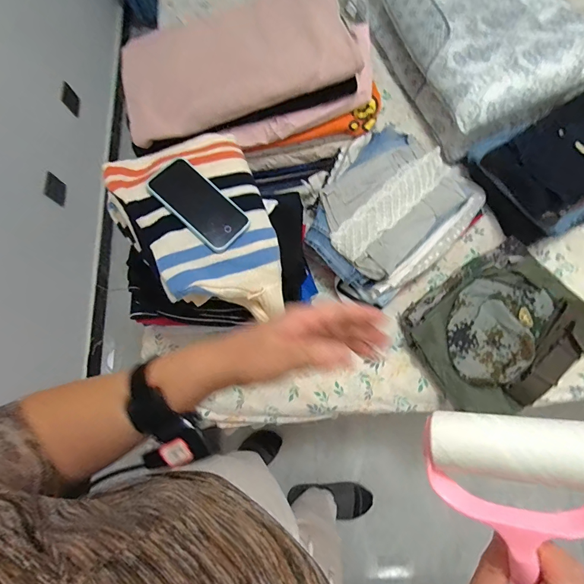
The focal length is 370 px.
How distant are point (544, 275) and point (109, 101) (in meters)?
1.770

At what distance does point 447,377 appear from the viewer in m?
0.797

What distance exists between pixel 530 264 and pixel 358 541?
98.3 cm

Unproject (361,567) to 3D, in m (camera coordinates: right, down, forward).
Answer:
(0.217, 0.864, 1.164)

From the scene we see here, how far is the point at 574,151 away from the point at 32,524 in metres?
1.051

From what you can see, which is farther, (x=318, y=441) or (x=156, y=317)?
(x=318, y=441)

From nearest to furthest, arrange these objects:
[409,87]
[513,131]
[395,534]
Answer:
[513,131]
[409,87]
[395,534]

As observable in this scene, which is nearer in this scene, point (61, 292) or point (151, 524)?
point (151, 524)

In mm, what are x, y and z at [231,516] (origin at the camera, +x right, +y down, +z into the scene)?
(-51, 191, 316)

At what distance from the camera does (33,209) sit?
1.302m

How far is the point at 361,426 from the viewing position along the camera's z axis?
4.147 feet

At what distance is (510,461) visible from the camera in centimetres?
24.7

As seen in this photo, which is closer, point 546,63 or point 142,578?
point 142,578

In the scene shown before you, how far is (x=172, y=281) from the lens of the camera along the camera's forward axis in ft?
1.850

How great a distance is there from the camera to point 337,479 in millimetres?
1239

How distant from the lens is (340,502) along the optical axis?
3.863 ft

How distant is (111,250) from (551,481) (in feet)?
5.298

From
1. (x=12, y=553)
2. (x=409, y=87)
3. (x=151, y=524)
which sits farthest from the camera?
(x=409, y=87)

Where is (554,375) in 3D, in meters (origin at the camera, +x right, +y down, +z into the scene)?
(0.510, 0.163, 0.722)

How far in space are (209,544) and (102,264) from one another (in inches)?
59.69

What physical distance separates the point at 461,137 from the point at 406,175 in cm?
20.1

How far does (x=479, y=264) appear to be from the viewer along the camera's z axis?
83.3cm

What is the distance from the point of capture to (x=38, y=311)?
1.203 m
